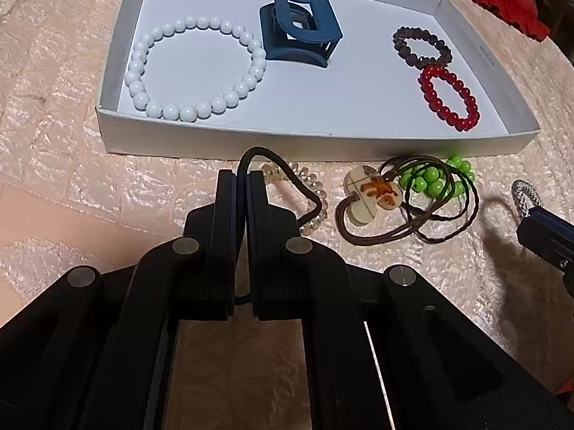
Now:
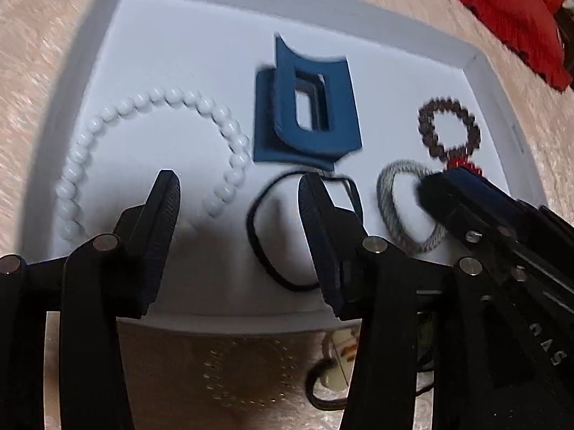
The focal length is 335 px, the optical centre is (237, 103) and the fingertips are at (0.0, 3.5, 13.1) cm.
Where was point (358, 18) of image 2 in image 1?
out of view
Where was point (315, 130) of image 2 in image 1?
[307, 30]
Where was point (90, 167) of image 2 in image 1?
[146, 65]
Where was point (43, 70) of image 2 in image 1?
[99, 17]
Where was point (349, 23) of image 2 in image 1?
out of view
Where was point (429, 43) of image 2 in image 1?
out of view
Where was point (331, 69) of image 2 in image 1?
out of view
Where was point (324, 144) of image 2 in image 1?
[315, 36]
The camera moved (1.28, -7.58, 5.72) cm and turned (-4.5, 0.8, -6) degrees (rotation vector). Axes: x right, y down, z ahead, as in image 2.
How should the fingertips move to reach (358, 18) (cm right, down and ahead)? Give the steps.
In image 1: out of view, so can't triangulate
Depth by eye: about 25.0 cm
Right of the camera: about 9.7 cm
Down from the camera: about -6.7 cm
From the fingertips = (right, down, depth) - fingertips = (9.7, -6.7, 25.0) - (0.0, 3.5, 13.1) = (9.7, -10.2, 11.9) cm
Between the fingers? no
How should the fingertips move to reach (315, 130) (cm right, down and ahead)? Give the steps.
In image 1: (307, 30)
Lens distortion: small
Corrected for the turn = (307, 30) rotated by (4.5, -0.8, 6) degrees = (312, 10)
Shift in y = 10 - 130 = -120 px
Pixels from centre = 10 - 103 = -93 px
Depth = (focal length * move down - pixels from centre * move ahead) / shift = (335 * (-7.58) - (-93) * 5.72) / (-120) = (-2539.3 - (-531.96)) / (-120) = -2007.34 / (-120) = 16.7 cm
Right of the camera = (x - centre x) * depth / focal length = (315 - 237) * 16.7 / 335 = 3.9 cm
Down from the camera = (y - centre y) * depth / focal length = (130 - 103) * 16.7 / 335 = 1.3 cm
From the fingertips = (right, down, depth) - fingertips = (3.9, 1.3, 16.7) - (0.0, 3.5, 13.1) = (3.9, -2.2, 3.6) cm
Between the fingers? no
